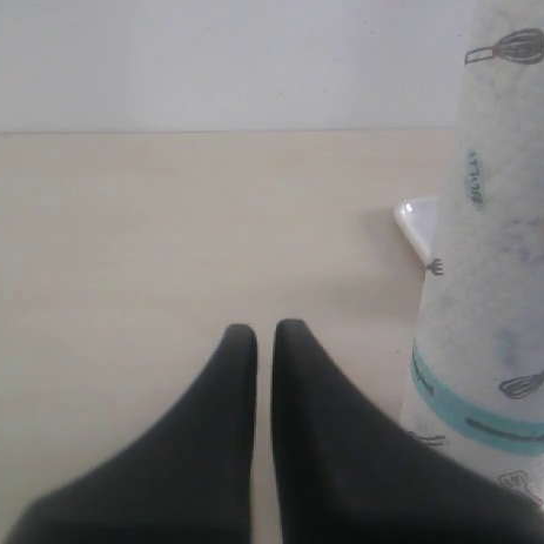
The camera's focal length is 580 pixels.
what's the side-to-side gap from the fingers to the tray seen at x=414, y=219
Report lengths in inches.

Just about 5.0 in to the right.

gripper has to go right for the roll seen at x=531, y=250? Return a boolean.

True

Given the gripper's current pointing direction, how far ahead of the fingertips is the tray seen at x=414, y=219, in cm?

It's 37.2 cm.

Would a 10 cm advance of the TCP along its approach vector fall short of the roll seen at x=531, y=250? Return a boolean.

False

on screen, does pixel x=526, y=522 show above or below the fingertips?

Pixel x=526, y=522 appears below the fingertips in the picture.

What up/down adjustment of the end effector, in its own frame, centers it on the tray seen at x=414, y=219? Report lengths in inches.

You'd move 3.5 in down.

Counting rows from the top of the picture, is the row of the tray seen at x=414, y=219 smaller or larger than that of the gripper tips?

The row number is smaller for the tray seen at x=414, y=219.

